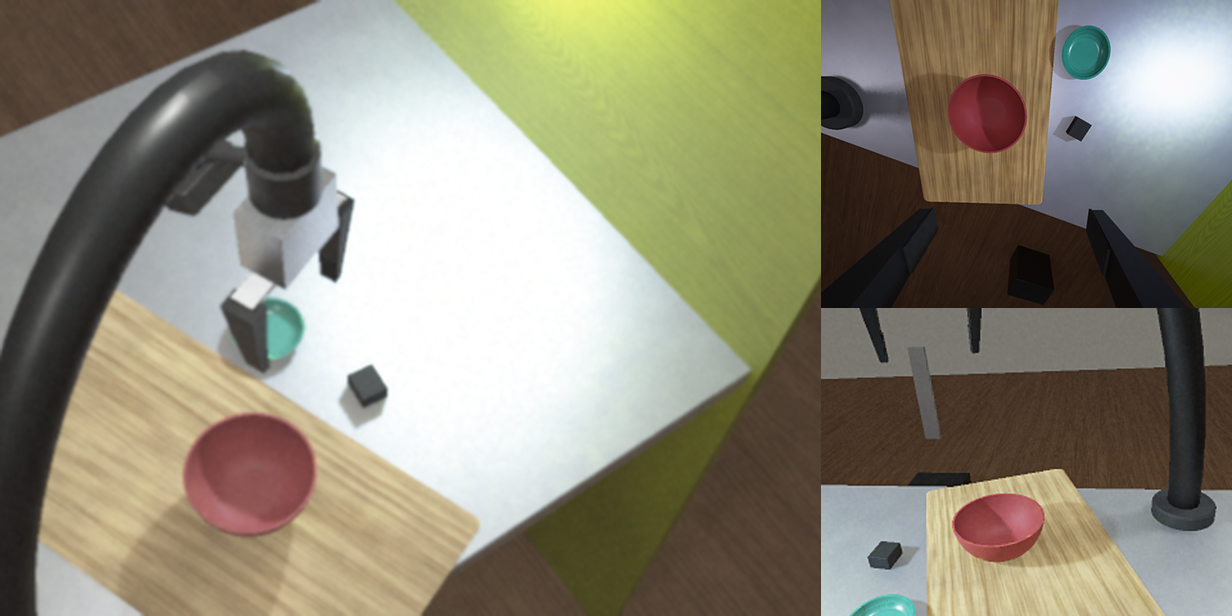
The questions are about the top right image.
Find the depth of the point at (1106, 200). (Unit: meters)
~0.433 m
Which object, the block at (1078, 128) or the point at (980, 235), has more distance to the camera?
the point at (980, 235)
Depth estimate for the bowl at (1086, 52), please. (Unit: meters)
~0.325 m
what is the distance from camera to the point at (921, 200) minus the distance to the point at (831, 53)
(Unit: meters)
~1.112 m
How far is the block at (1078, 128) from the point at (831, 53) (meters)?
~0.434 m
What's the 3D distance the bowl at (1086, 52) to the point at (1048, 150) (meters)?
~0.180 m
Of the point at (1082, 280) and the point at (1048, 150), which one is farther from the camera?
the point at (1082, 280)
How far does the point at (920, 240) lie from the point of view of this shot (meters)?
~0.104 m
